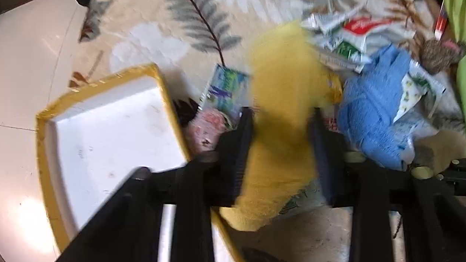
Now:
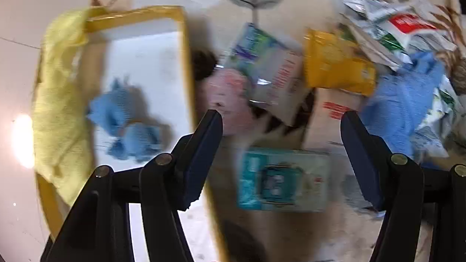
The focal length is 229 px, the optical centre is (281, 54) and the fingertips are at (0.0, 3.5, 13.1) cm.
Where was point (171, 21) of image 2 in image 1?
[149, 78]
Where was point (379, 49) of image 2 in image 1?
[338, 57]
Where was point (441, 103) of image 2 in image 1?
[416, 87]
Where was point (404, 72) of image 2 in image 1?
[367, 70]
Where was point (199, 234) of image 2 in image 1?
out of view
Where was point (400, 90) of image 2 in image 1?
[365, 88]
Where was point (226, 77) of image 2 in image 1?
[207, 117]
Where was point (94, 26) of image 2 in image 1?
[81, 96]
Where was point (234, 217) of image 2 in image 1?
[251, 242]
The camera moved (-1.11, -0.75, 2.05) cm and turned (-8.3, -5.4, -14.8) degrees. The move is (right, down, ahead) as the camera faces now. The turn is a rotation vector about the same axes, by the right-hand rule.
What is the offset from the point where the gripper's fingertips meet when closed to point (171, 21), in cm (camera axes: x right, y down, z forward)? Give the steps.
In image 1: (149, 78)
Lens distortion: too large to triangulate
Depth ≈ 18.6 cm
Right of the camera ≈ -9.9 cm
Down from the camera ≈ -2.9 cm
Offset = (right, down, depth) - fingertips = (-9.9, -2.9, 18.6) - (0.0, 3.5, 13.1) = (-9.9, -6.4, 5.5) cm
Between the fingers? no
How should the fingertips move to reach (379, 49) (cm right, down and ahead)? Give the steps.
In image 1: (338, 57)
Lens distortion: too large to triangulate
Depth ≈ 20.7 cm
Right of the camera ≈ 9.5 cm
Down from the camera ≈ -0.5 cm
Offset = (right, down, depth) - fingertips = (9.5, -0.5, 20.7) - (0.0, 3.5, 13.1) = (9.5, -4.0, 7.6) cm
Between the fingers? no
